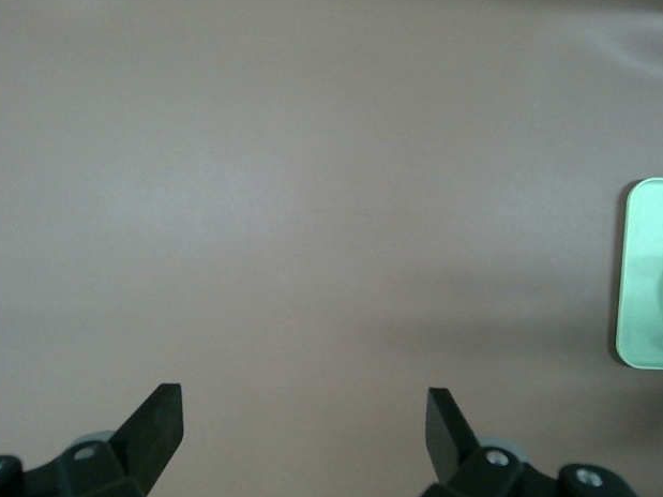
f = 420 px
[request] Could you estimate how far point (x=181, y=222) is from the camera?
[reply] Approximately 59 centimetres
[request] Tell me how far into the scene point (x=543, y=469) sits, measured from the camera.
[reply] Approximately 59 centimetres
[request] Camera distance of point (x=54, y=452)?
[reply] Approximately 60 centimetres
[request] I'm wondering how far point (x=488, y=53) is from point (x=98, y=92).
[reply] Approximately 55 centimetres
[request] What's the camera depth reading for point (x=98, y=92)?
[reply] Approximately 58 centimetres
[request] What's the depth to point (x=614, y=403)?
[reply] Approximately 58 centimetres
